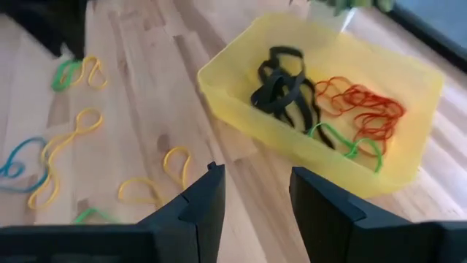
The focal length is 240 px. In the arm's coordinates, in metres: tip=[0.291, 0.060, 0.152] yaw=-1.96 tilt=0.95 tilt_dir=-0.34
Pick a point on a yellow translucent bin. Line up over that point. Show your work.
Yellow translucent bin: pixel (404, 80)
Where the gripper would land: (257, 239)
Error right in the picture ~ 0.218 m
Error up in the picture ~ 0.205 m
Picture right, in the arm's axes = (cos(yaw), sin(yaw)) = (cos(-1.96), sin(-1.96)) = (-0.379, -0.925)
Picture up, in the arm's axes = (-sin(yaw), cos(yaw)) = (0.925, -0.379)
Move = error right * picture right + error up * picture up = 0.218 * (-0.379, -0.925) + 0.205 * (0.925, -0.379) = (0.107, -0.279) m
New position = tip + move = (0.291, 0.060) + (0.107, -0.279) = (0.398, -0.219) m
Distance to move = sqrt(0.107**2 + (-0.279)**2) = 0.299 m
Lined up to begin with (within 0.02 m)? 0.299 >= 0.02, so no
